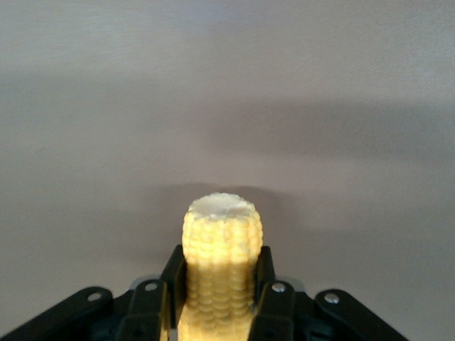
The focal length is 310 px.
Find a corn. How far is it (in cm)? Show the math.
Pixel: (223, 239)
Edge pixels: (187, 266), (254, 269)
Apparent span = sqrt((254 - 187)^2 + (269 - 266)^2) = 67 px
True span ≈ 3.1 cm
Distance from the camera = focal length * true span / apparent span = 310 * 3.1 / 67 = 14.3 cm
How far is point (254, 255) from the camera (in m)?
0.139
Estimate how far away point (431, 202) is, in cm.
16.7
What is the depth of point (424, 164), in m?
0.163
